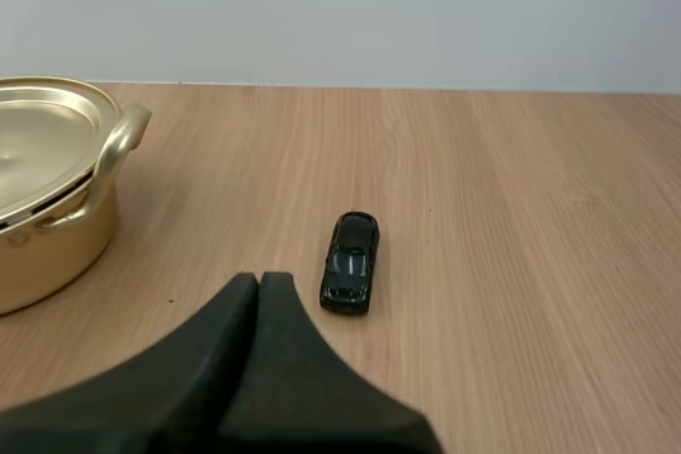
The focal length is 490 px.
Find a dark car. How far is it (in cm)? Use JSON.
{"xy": [355, 237], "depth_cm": 28.6}
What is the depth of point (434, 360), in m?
0.242
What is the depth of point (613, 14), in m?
0.431
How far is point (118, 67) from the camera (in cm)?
49.9
